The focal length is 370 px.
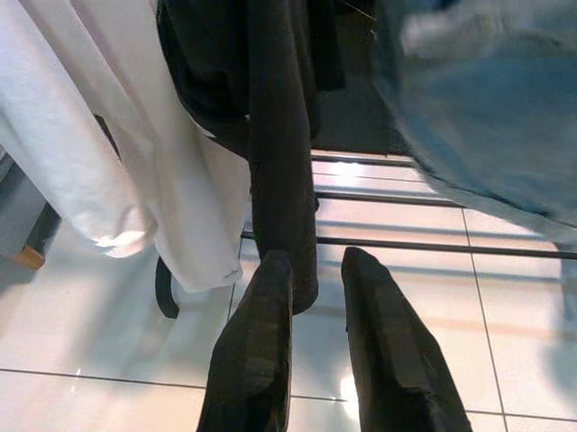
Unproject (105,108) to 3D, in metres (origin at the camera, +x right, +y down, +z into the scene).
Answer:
(-0.146, -0.084, 0.286)

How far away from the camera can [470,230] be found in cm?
88.5

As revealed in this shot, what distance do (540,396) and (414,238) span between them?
14.97 inches

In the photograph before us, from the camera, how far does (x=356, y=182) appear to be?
37.22 inches

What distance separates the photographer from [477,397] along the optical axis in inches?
26.56

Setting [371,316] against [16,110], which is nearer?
[371,316]

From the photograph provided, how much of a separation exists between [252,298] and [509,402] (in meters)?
0.796

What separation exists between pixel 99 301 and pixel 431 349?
86.2 cm

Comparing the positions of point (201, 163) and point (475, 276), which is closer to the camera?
point (201, 163)

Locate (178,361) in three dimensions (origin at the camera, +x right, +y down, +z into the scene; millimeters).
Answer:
(-221, 289, 721)

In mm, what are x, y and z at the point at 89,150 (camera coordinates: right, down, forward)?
(-143, -46, 259)

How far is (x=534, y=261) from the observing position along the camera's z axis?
83.7 cm

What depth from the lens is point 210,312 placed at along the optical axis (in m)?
0.776

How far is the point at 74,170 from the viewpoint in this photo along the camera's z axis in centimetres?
26.0

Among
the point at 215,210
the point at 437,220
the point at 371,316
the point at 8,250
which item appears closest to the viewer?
the point at 371,316

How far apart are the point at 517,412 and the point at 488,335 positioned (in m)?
0.139

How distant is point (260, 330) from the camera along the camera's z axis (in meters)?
0.066

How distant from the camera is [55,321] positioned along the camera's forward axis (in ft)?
2.509

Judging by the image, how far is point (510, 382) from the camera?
2.263 ft

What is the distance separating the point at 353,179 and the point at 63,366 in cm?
76.1

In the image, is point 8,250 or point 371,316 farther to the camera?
point 8,250

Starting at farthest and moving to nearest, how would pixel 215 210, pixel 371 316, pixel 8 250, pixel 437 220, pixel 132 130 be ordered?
pixel 437 220, pixel 8 250, pixel 215 210, pixel 132 130, pixel 371 316

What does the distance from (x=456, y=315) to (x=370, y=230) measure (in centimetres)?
25.6
